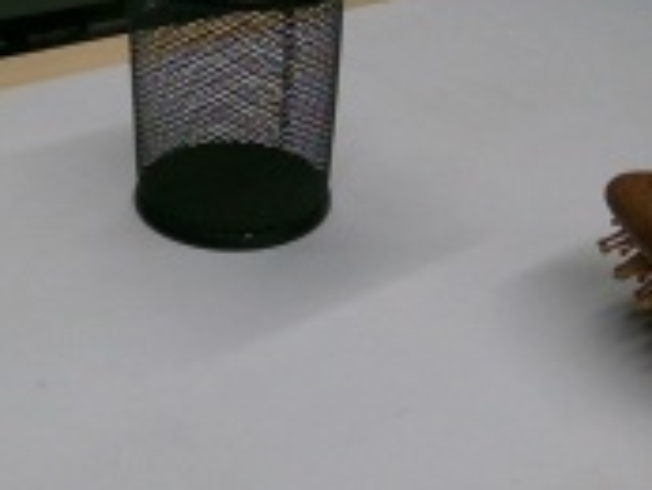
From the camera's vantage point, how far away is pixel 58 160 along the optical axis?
0.372m

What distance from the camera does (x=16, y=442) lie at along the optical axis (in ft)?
0.736

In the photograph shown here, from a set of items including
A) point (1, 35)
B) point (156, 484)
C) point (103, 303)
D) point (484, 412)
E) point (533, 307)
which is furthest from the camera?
point (1, 35)

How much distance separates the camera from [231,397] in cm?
24.9

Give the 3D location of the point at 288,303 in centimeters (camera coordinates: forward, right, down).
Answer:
(29.3, -1.4, 2.1)

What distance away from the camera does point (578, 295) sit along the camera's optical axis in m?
0.313

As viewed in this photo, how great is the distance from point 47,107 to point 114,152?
66 mm

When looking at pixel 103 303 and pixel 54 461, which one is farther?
pixel 103 303

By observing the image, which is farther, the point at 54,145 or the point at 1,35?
the point at 1,35

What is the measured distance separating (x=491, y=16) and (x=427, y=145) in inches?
8.70

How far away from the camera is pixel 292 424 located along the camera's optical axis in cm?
24.2

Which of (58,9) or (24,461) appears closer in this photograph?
(24,461)

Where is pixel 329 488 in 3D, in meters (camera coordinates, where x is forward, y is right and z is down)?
(0.223, 0.001, 0.067)

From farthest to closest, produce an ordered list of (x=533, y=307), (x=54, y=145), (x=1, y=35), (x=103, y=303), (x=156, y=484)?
(x=1, y=35)
(x=54, y=145)
(x=533, y=307)
(x=103, y=303)
(x=156, y=484)

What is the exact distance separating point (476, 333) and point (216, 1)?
0.141 meters

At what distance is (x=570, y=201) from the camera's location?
14.74 inches

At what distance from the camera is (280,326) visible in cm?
28.2

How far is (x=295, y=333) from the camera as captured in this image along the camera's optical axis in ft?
0.914

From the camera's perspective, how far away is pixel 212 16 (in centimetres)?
26.7

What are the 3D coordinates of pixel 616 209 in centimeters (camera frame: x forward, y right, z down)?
(28.6, 9.7, -1.2)

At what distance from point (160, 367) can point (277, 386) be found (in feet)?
0.126

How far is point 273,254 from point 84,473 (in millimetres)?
126

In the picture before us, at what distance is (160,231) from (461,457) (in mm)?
153
